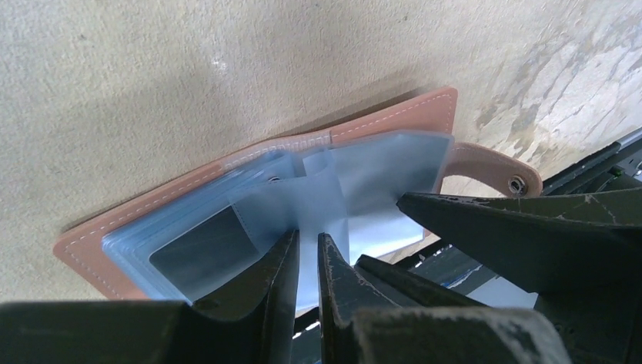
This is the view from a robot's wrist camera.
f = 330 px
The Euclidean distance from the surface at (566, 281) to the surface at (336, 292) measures 10.7 cm.
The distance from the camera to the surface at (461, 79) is 16.1 cm.
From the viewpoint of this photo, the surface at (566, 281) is 12.9 cm away.
